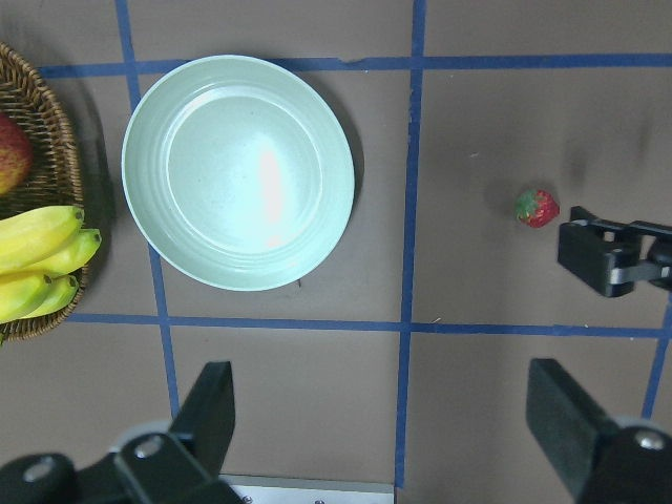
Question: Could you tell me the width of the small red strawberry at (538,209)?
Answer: I'd say 30 mm.

